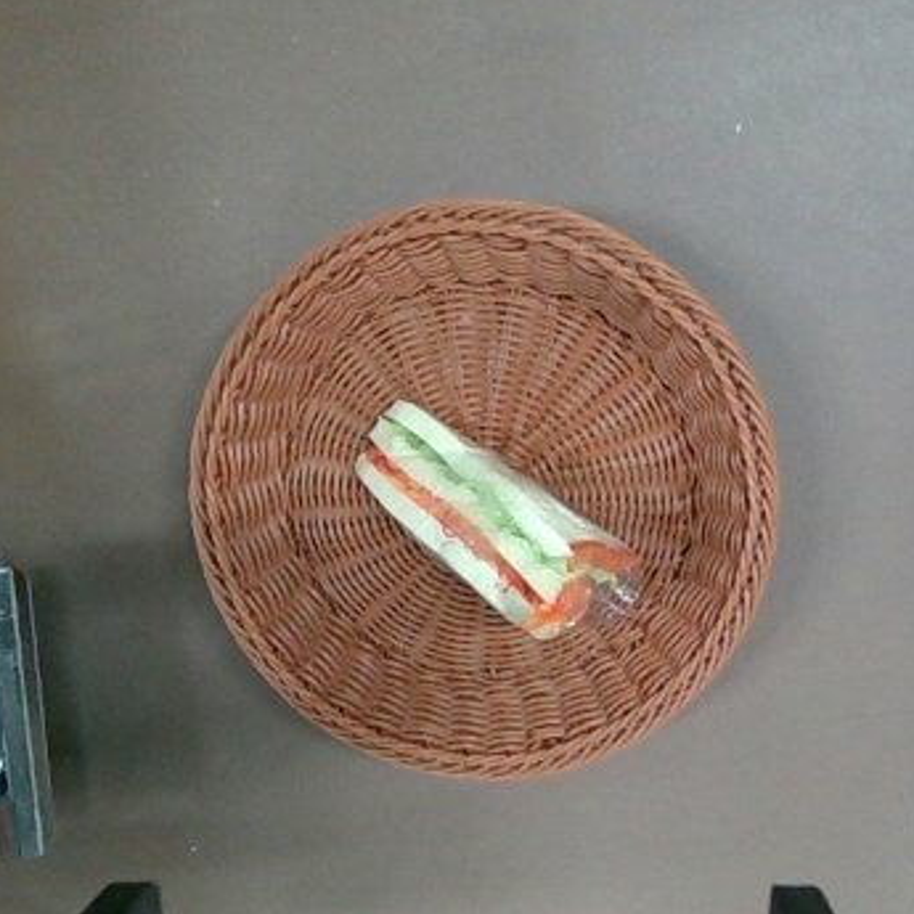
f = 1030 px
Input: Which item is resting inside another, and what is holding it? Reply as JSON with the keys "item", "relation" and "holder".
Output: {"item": "wrapped sandwich", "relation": "in", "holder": "wicker basket"}
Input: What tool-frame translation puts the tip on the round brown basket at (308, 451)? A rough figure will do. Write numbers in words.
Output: one hundred fourteen millimetres left, fifty-two millimetres up, three hundred ninety-six millimetres forward
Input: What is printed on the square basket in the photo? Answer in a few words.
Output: The basket is round, with nothing printed on it.
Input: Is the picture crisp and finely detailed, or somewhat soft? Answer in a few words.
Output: Somewhat soft
